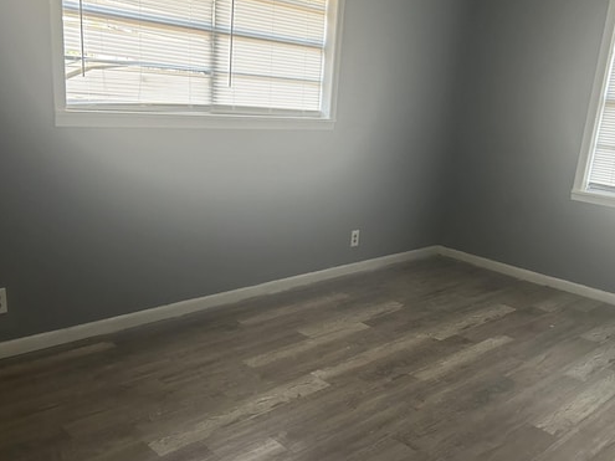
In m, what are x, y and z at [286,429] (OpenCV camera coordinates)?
(-0.09, 0.83, 2.43)

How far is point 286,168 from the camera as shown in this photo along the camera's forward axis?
3894 mm

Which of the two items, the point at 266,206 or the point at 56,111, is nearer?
the point at 56,111

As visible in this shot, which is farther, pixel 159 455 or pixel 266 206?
pixel 266 206

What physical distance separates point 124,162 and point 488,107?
3.05m

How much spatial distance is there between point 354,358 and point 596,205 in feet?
7.78

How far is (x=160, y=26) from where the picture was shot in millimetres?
3144

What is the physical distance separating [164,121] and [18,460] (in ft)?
5.99

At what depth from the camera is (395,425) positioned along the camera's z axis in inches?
98.8

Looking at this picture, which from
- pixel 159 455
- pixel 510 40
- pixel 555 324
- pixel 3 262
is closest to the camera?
pixel 159 455

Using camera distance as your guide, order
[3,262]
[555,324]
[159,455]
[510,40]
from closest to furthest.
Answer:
[159,455] → [3,262] → [555,324] → [510,40]

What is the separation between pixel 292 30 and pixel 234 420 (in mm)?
2432

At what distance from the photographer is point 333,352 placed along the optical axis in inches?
125

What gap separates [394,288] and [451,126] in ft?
5.37

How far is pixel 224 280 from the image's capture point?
3.74 metres

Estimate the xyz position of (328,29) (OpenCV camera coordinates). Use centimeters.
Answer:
(14, -132, 393)

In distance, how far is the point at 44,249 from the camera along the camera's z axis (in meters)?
2.91

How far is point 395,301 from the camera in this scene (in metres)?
4.03

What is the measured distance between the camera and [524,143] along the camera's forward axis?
4.63 meters

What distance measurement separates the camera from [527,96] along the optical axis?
4.58 m

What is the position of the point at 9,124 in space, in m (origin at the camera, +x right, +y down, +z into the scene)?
(-1.35, -0.48, 2.71)

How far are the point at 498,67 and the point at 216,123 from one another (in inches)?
99.0

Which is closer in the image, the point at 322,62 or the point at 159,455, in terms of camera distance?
the point at 159,455
